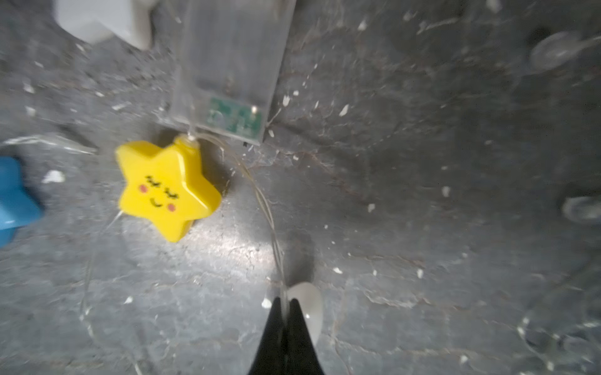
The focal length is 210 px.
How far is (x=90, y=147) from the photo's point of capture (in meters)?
0.132

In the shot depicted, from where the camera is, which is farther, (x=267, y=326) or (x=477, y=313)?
(x=477, y=313)

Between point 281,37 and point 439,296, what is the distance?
0.642ft

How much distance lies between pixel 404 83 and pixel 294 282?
5.57 inches

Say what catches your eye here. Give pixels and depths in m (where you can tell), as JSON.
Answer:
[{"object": "string light", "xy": [267, 207]}, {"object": "yellow star", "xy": [165, 191], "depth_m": 0.116}, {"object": "clear battery box", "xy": [227, 74]}]

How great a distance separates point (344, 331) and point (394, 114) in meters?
0.147

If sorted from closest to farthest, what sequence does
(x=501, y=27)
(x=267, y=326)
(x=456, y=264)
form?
(x=267, y=326)
(x=501, y=27)
(x=456, y=264)

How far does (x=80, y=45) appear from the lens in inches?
4.81

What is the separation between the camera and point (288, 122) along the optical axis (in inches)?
5.16

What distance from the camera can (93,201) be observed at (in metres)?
0.138

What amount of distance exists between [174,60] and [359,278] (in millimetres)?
178

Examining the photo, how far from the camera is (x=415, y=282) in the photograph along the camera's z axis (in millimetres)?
151

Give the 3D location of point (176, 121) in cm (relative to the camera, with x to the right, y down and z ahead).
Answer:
(-7.0, -3.8, 13.0)

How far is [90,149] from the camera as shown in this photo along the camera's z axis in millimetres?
132

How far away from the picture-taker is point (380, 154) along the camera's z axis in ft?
0.444

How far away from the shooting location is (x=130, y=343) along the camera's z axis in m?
0.156

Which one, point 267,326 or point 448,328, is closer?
point 267,326

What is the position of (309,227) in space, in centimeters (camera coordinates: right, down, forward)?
(1.4, 2.5, 14.3)
